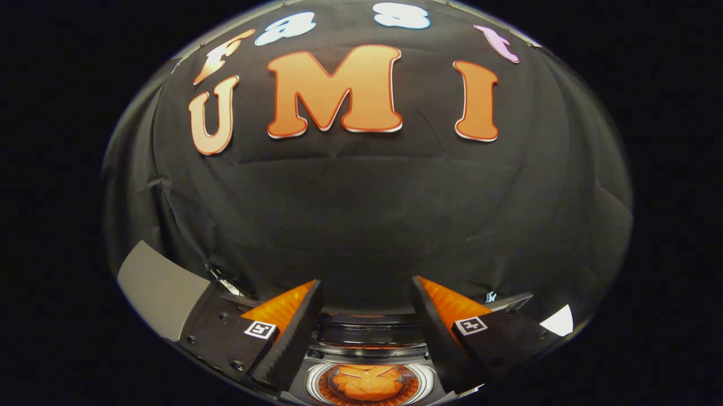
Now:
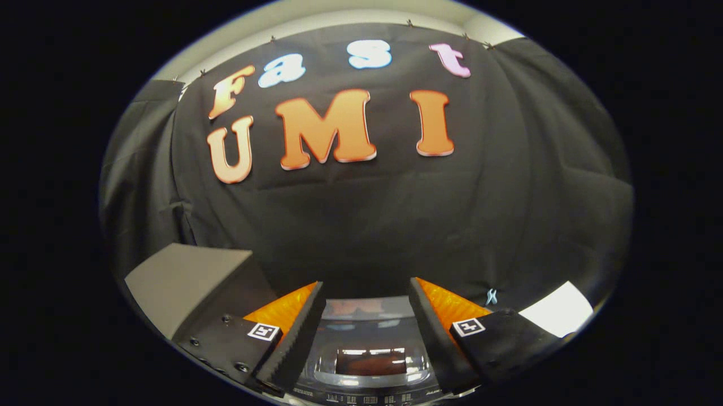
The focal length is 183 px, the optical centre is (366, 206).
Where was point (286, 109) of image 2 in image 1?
[281, 63]
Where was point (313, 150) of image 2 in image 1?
[313, 114]
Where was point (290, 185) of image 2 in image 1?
[280, 159]
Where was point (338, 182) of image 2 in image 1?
[344, 159]
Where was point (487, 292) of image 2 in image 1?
[487, 295]
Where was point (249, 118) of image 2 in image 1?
[235, 78]
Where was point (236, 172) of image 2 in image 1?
[215, 142]
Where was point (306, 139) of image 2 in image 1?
[304, 100]
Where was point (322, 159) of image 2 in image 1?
[324, 126]
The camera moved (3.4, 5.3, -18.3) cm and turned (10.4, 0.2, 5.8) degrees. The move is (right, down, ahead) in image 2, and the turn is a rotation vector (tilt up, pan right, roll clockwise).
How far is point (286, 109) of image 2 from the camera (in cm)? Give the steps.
Match in image 1: (281, 63)
Lens distortion: too large to triangulate
Depth by eye ≈ 59.2 cm
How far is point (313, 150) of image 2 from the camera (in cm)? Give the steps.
Match in image 1: (313, 114)
Lens distortion: too large to triangulate
Depth by eye ≈ 65.5 cm
